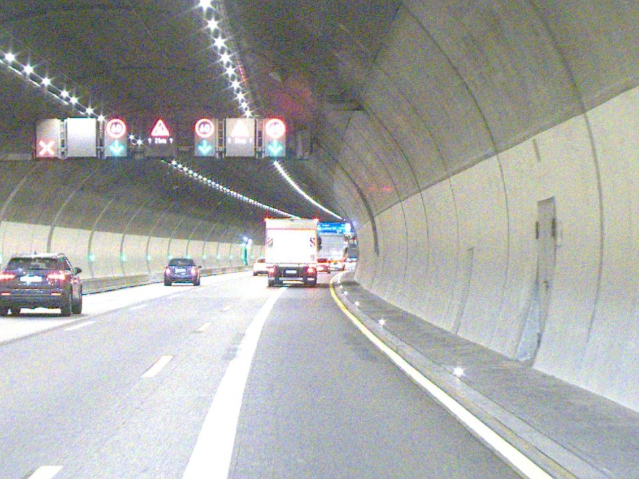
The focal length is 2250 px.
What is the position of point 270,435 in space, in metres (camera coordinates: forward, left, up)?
(18.81, 0.41, -1.63)

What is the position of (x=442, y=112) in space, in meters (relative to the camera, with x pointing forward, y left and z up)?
(43.63, -2.37, 2.45)

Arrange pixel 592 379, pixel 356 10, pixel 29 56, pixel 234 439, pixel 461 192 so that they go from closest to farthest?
pixel 234 439 → pixel 592 379 → pixel 356 10 → pixel 461 192 → pixel 29 56

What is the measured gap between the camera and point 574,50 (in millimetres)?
24929

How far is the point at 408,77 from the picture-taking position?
4518cm

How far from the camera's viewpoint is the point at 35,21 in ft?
205

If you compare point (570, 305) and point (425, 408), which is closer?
point (425, 408)

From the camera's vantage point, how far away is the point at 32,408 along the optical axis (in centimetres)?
2188

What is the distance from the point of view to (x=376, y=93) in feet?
182

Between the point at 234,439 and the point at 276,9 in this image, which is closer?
the point at 234,439

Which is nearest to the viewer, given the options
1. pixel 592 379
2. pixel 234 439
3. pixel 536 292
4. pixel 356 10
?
pixel 234 439

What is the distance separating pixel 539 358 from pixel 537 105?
11.2 feet

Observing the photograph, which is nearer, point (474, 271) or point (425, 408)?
point (425, 408)

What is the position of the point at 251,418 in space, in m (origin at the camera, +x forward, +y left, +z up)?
(20.49, 0.62, -1.62)

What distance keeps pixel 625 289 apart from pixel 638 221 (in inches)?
36.7

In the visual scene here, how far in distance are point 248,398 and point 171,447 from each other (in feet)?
18.7

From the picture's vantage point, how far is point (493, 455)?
17077 millimetres

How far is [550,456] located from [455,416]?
4.07 m

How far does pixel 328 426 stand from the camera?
777 inches

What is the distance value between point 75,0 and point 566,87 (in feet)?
114

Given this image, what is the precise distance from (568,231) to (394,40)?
13636mm

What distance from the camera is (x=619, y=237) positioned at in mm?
24657

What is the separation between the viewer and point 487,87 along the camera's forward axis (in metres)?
34.5
